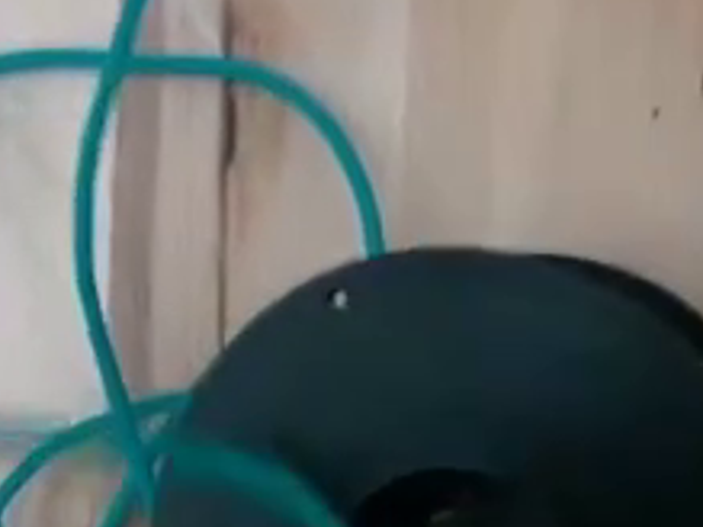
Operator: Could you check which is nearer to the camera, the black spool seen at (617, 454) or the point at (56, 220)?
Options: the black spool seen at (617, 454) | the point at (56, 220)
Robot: the black spool seen at (617, 454)
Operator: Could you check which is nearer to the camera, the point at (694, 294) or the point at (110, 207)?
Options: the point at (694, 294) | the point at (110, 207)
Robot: the point at (694, 294)
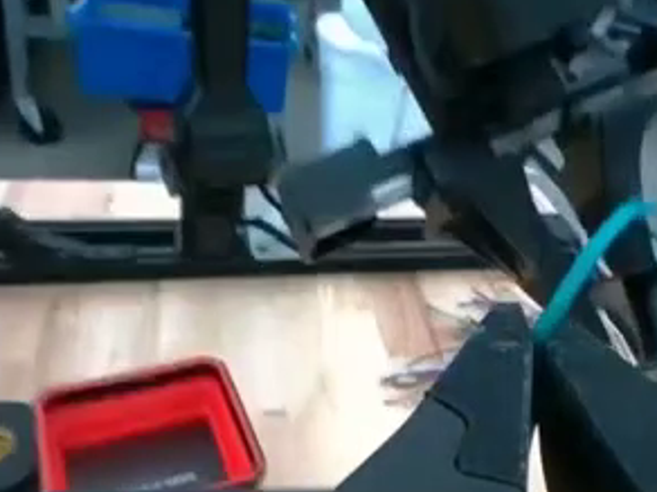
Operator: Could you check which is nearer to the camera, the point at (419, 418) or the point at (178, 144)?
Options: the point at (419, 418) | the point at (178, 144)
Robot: the point at (419, 418)
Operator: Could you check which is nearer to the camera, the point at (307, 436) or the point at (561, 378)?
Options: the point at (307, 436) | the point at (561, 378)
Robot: the point at (561, 378)
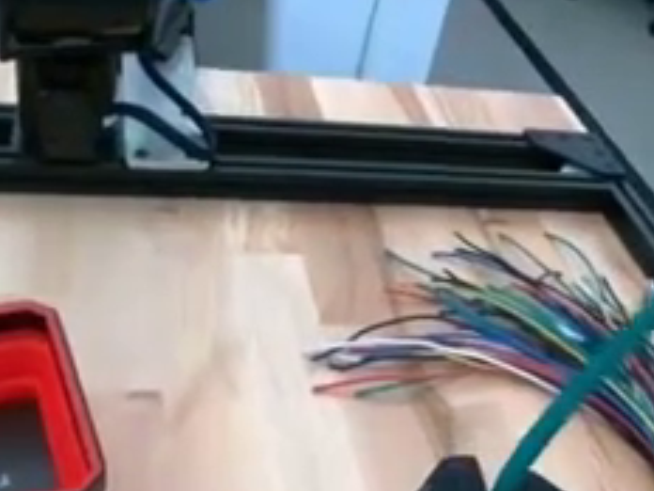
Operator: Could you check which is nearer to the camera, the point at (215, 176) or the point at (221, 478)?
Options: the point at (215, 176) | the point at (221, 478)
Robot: the point at (221, 478)
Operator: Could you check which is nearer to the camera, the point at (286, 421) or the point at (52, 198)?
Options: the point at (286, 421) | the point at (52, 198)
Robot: the point at (286, 421)
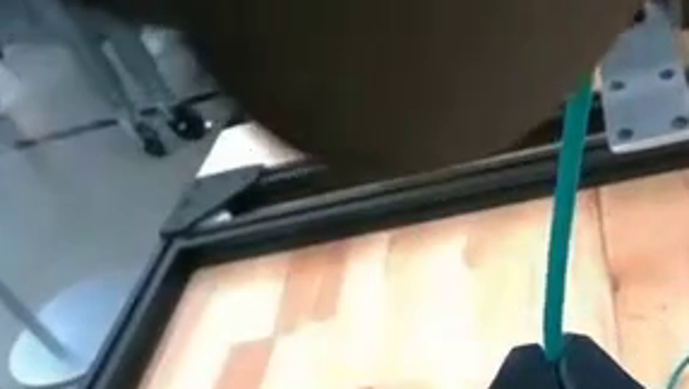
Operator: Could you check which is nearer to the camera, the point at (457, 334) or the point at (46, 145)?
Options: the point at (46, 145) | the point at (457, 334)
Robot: the point at (457, 334)
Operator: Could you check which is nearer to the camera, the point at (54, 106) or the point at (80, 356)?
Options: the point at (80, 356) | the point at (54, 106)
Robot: the point at (80, 356)
